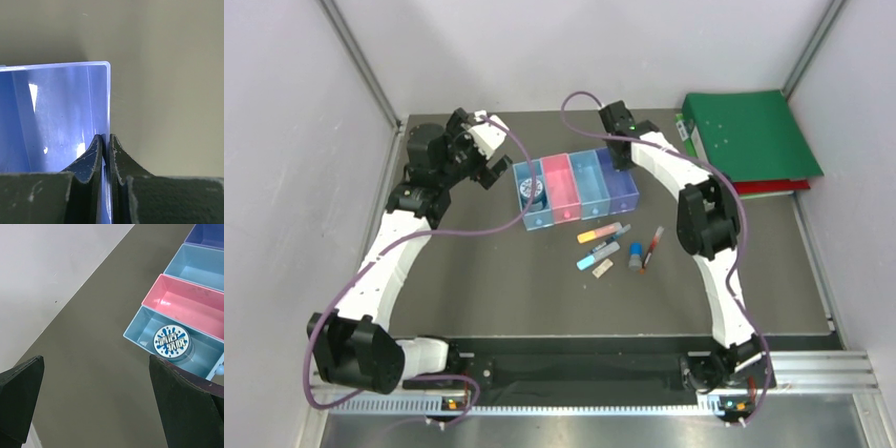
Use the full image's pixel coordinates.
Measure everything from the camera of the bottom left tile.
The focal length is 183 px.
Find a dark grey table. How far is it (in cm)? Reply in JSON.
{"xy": [96, 411], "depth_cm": 43.0}
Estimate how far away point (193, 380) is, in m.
0.090
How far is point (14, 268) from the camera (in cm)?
43.0
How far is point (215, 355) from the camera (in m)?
0.328
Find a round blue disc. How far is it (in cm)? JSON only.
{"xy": [171, 342], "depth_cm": 31.6}
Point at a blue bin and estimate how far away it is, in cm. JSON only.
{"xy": [136, 330], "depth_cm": 39.6}
